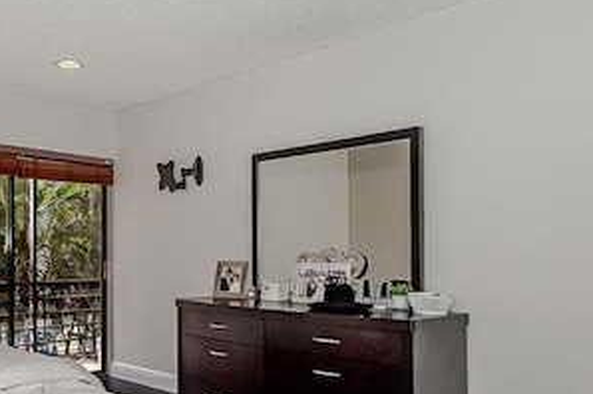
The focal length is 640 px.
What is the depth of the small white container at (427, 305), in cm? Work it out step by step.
Opposite edges: (408, 302), (453, 303)
True span ≈ 22.7 cm
Apparent span = √((453 − 408)² + (303 − 302)²) = 45 px
Depth = focal length × true span ÷ apparent span = 640 × 22.7 ÷ 45 = 322.8 cm
